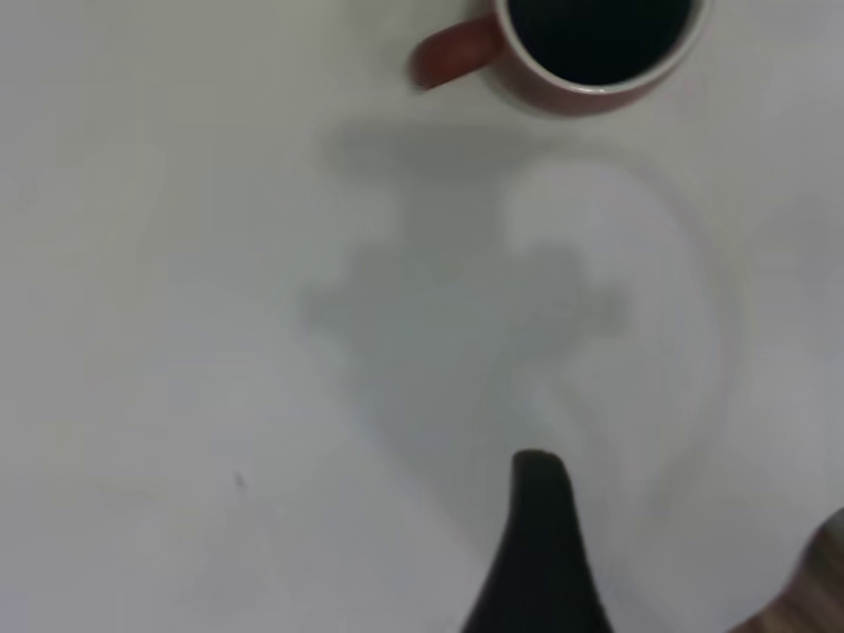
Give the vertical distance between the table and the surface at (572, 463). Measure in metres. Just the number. 0.000
